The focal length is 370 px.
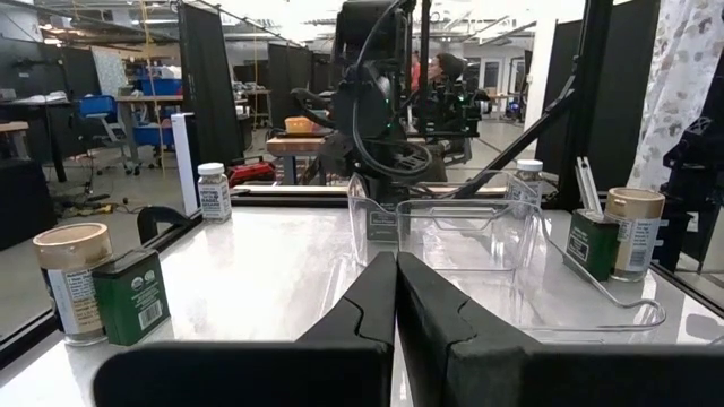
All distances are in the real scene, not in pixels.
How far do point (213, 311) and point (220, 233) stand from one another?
0.246m

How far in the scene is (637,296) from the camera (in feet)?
1.450

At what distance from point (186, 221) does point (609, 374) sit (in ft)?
2.334

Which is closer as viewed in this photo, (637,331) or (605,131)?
(637,331)

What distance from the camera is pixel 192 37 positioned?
270.5cm

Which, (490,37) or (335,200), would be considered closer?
(335,200)

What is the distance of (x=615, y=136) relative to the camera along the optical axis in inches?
119.15

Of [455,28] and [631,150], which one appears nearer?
[631,150]

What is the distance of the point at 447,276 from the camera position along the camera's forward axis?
498 millimetres

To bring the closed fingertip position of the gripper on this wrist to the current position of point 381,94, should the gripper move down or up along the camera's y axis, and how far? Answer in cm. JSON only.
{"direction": "up", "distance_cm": 13.5}

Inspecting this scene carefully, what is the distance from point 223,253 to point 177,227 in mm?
142

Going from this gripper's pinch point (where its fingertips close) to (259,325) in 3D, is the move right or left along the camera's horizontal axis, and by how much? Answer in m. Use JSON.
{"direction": "left", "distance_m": 0.125}

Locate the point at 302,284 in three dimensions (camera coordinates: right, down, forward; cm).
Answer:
(-8.2, 10.2, 48.5)

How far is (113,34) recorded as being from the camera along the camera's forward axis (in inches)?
166.09

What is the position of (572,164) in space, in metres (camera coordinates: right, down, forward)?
(0.414, -0.084, 0.724)

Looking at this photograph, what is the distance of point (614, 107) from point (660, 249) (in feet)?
9.244

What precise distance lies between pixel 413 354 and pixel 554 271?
496 mm

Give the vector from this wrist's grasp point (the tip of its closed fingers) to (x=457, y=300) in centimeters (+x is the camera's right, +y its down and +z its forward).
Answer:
(0.8, -0.1, -3.7)

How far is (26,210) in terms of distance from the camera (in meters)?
2.795

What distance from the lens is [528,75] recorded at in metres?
3.828

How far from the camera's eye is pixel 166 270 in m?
0.523

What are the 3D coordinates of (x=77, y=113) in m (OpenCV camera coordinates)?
(-3.094, -1.007, 3.908)

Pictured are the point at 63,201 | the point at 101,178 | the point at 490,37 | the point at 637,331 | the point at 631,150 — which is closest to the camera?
the point at 637,331

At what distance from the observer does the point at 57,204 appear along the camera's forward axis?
3442 millimetres

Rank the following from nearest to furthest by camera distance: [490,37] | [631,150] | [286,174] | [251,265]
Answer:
[251,265]
[286,174]
[631,150]
[490,37]

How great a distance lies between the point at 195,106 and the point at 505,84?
3205 millimetres

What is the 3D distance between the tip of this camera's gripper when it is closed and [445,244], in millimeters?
498
